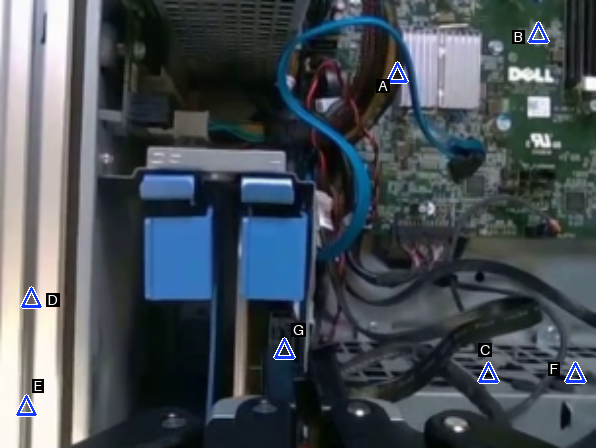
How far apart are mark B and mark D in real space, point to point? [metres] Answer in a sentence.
My estimate is 0.326 metres.

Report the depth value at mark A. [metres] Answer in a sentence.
The depth is 0.256 metres.

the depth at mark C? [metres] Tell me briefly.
Somewhere near 0.281 metres.

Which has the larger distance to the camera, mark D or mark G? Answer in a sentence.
Mark D is further.

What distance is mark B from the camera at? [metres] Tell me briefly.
0.327 metres, roughly.

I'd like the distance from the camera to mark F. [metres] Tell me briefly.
Looks like 0.289 metres.

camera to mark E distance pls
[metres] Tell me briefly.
Somewhere near 0.316 metres.

